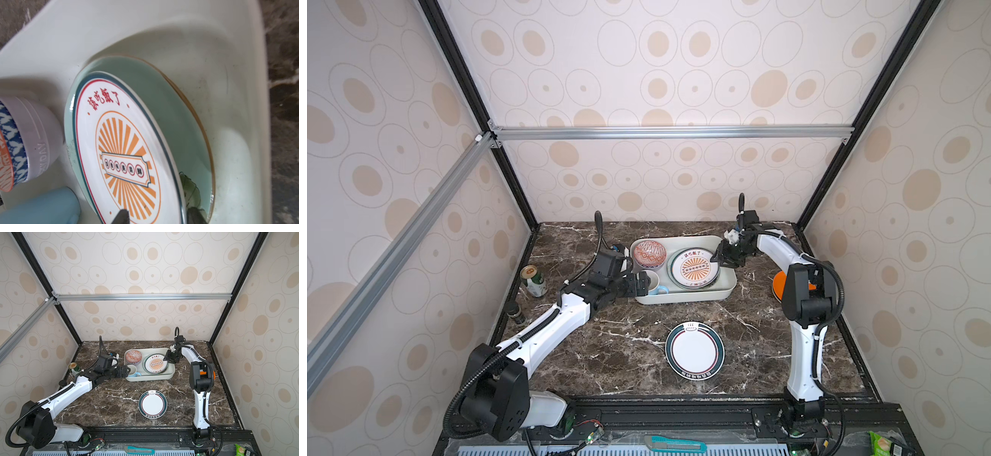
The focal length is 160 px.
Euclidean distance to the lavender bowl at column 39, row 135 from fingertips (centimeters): 18.6
